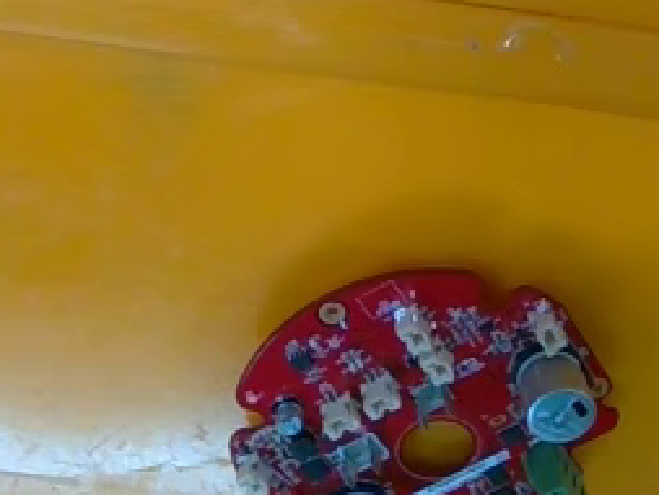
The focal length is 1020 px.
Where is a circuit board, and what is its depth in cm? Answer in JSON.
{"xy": [343, 390], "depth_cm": 24.4}
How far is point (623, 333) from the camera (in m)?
0.25
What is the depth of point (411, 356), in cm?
24.0
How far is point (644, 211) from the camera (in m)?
0.24
